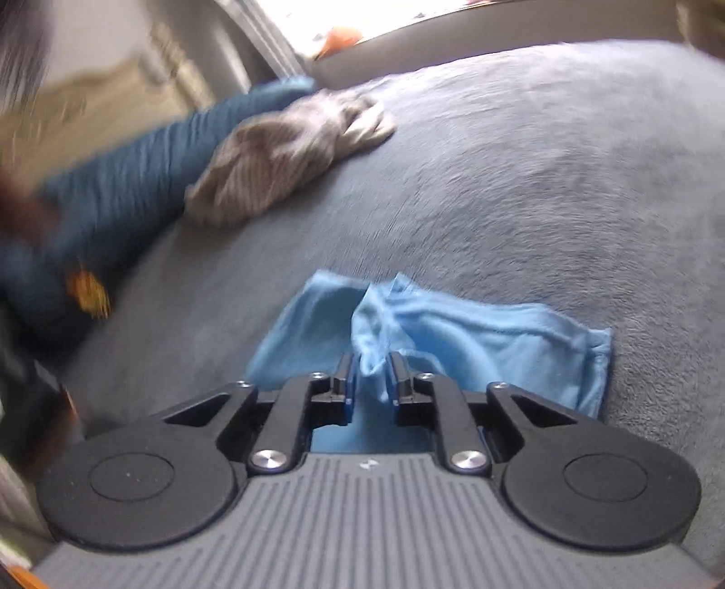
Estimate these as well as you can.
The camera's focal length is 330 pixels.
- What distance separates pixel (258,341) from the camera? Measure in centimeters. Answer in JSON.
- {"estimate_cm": 31.1}
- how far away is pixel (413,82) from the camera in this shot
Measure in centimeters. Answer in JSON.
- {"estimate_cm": 79.0}
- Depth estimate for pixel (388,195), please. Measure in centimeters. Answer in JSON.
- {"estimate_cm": 39.9}
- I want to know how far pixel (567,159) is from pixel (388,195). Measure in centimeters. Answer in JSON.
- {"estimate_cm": 21.7}
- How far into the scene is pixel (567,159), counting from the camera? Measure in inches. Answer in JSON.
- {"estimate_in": 11.8}
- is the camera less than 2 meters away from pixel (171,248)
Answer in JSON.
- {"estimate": true}
